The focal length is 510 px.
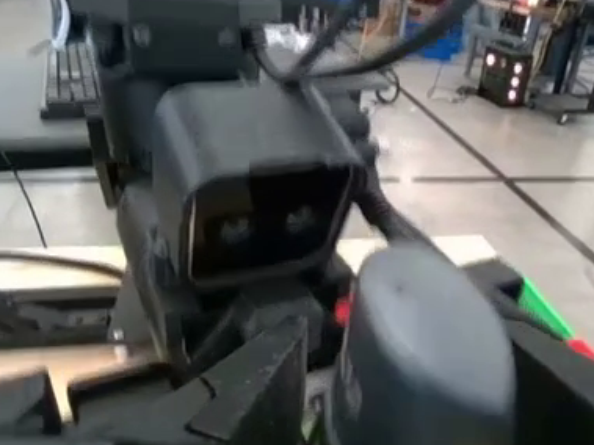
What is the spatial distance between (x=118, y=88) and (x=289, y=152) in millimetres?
85

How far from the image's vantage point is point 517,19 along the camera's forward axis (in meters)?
4.950

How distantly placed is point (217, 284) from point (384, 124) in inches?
162.97

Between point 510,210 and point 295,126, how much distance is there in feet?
9.839

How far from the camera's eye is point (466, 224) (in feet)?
8.885

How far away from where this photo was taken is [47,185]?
2.815 metres

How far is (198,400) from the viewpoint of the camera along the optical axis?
6.8 centimetres

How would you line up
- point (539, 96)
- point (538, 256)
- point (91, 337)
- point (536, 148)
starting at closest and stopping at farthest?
point (91, 337) → point (538, 256) → point (536, 148) → point (539, 96)

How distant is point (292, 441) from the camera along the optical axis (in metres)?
0.090

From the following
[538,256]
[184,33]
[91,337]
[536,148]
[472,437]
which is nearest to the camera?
[472,437]

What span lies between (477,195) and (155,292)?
3103 mm

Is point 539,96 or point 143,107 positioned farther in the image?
point 539,96

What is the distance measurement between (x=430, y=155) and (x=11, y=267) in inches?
129.39

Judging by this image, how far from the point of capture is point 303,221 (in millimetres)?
152

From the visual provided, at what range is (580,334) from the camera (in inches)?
74.52

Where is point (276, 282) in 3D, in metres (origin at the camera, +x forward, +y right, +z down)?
(0.164, -0.006, 0.019)

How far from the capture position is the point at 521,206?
2.929m

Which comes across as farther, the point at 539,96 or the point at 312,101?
the point at 539,96

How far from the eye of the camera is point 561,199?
119.28 inches

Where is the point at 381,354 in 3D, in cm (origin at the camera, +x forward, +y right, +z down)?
(7.1, 1.2, 1.9)

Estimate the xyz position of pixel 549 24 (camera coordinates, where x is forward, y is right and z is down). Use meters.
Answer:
(4.495, 2.302, -1.810)

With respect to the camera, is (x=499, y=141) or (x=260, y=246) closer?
(x=260, y=246)

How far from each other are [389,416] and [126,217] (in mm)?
171
